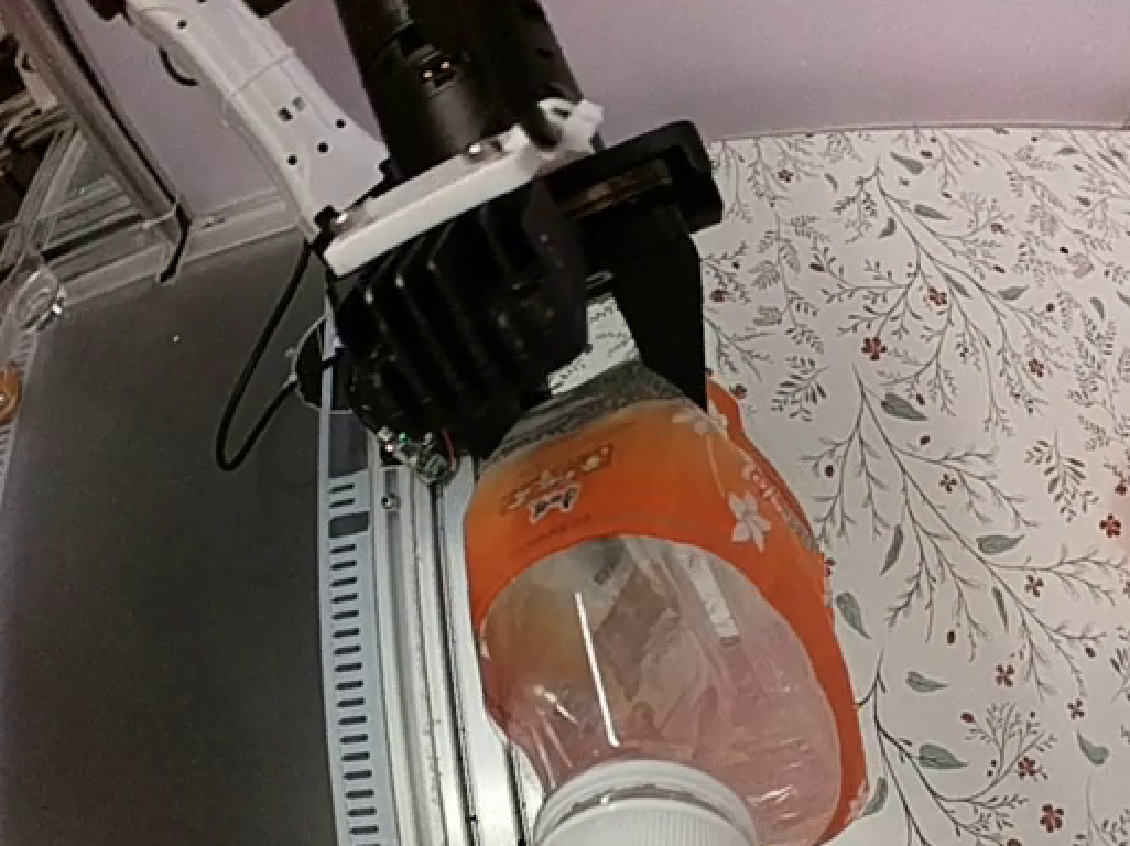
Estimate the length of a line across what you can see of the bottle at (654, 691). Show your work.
Physical span: about 6.1 cm
Edges: (495, 720), (840, 658)
Span in pixels = sqrt((840 - 495)^2 + (720 - 658)^2) = 351 px
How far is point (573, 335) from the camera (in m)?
0.104
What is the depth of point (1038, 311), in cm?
50.7
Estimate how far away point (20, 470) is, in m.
0.501
